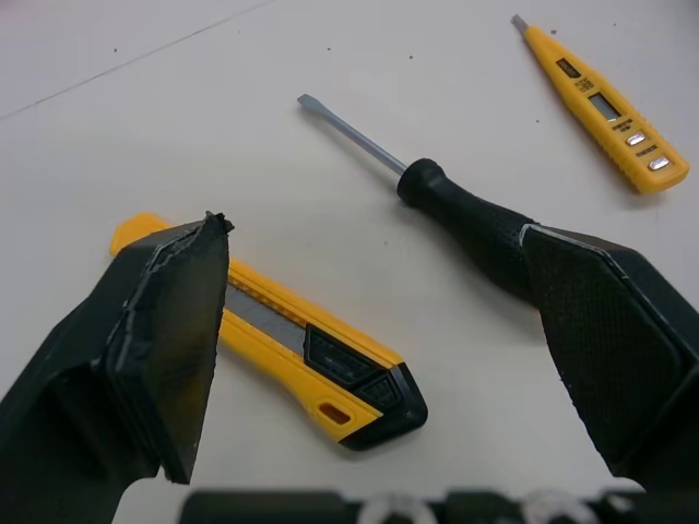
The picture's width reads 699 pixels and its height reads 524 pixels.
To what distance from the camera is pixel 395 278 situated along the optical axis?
0.597 feet

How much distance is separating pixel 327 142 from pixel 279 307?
10.2 centimetres

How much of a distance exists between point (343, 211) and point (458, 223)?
54 mm

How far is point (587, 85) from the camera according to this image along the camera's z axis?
0.220m

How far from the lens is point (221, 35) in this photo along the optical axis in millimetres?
301

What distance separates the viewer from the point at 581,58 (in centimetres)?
24.4

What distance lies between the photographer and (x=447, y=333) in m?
0.167

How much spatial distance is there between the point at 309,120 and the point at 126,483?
20.7 centimetres

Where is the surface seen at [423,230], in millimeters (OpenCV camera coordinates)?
(33, -13, 193)

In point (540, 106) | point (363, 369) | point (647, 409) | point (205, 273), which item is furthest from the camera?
point (540, 106)

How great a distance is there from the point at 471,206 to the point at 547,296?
9.6 centimetres

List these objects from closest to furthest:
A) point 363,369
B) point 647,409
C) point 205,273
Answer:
1. point 647,409
2. point 205,273
3. point 363,369

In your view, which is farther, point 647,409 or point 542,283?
point 542,283

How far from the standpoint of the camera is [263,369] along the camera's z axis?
15.8cm

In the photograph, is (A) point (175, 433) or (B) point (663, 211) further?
(B) point (663, 211)

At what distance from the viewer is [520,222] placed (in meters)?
0.168

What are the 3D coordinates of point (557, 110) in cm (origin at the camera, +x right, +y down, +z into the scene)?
(10.9, -7.9, 22.5)

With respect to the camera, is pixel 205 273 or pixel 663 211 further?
pixel 663 211

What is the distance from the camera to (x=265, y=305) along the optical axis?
0.558 feet

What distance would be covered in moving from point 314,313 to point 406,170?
0.080 metres

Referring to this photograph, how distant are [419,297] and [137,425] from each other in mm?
131

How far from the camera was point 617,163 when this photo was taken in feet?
0.654

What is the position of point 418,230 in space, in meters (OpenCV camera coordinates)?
(0.031, -0.013, 0.194)
